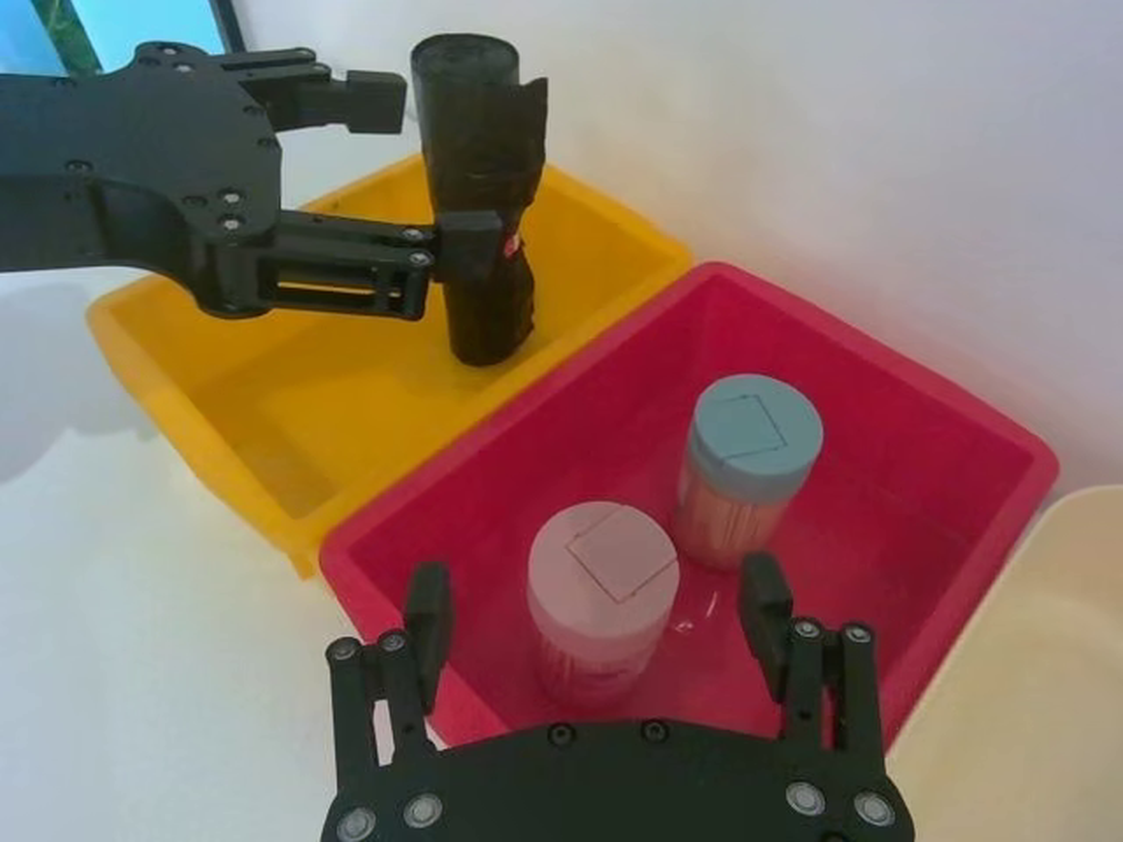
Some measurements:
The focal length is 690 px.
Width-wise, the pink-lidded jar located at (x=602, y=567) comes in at forty-seven millimetres.
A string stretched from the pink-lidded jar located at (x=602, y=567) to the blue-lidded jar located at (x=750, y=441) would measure seventy-nine millimetres.
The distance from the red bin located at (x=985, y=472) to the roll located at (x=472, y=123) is two hundred sixty-four millimetres.
